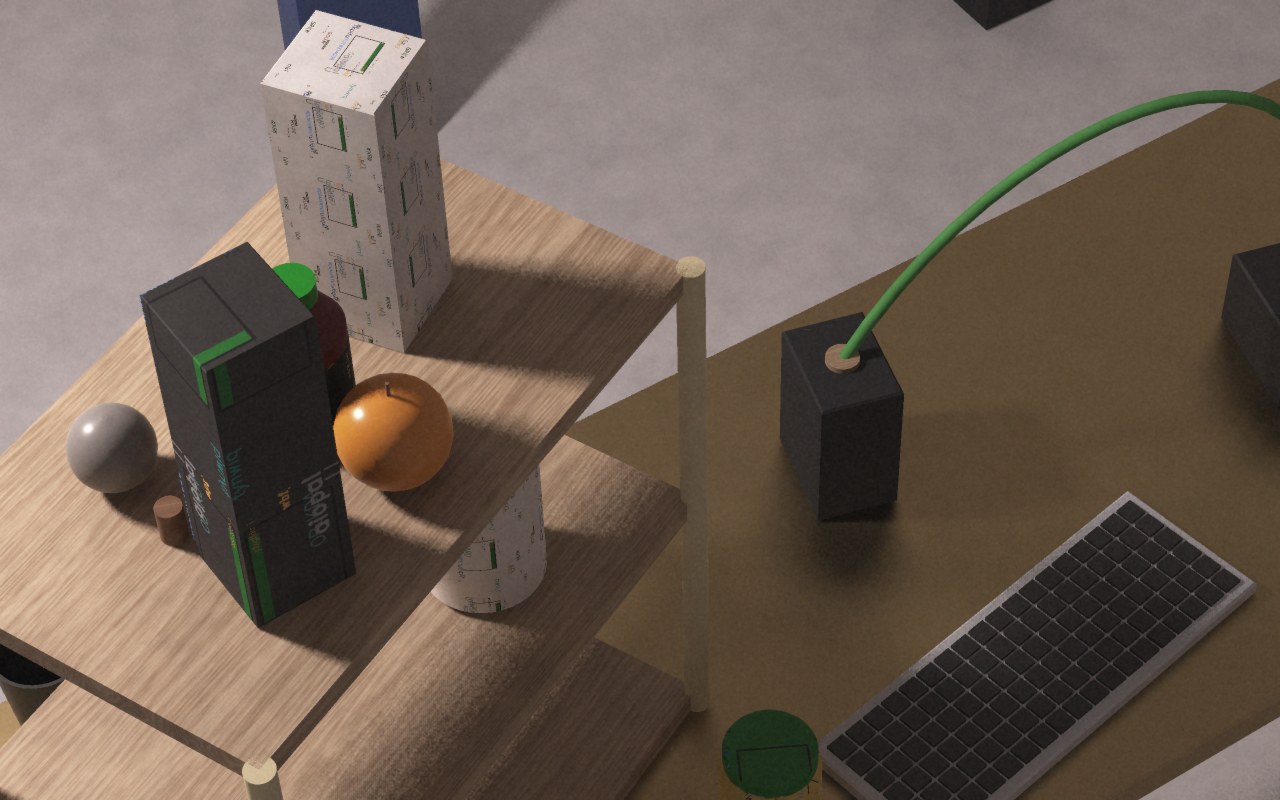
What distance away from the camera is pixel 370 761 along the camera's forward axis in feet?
6.009

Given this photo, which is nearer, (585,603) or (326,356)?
(326,356)

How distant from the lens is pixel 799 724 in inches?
79.33

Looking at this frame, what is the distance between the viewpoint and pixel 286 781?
182.3 centimetres

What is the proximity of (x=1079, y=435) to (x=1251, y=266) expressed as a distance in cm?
19.8

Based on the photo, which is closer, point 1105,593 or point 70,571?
point 70,571

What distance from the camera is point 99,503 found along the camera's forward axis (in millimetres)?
1686

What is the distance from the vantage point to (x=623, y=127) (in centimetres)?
369.4

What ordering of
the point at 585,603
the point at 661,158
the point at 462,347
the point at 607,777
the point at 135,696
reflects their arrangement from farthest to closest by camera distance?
the point at 661,158, the point at 607,777, the point at 585,603, the point at 462,347, the point at 135,696

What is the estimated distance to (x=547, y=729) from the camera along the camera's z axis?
6.951ft

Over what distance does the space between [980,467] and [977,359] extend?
0.118m

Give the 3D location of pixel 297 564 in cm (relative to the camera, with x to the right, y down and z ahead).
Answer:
(-19.2, 9.2, 160.6)

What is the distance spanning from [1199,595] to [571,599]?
547 millimetres

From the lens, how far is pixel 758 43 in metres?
3.797

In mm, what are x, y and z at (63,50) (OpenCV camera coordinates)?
(-770, -467, 3821)

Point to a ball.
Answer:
[111, 447]

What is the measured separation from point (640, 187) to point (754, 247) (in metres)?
0.179

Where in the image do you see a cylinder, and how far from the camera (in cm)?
(171, 520), 164.6 cm

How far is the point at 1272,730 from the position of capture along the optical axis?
3.045 meters
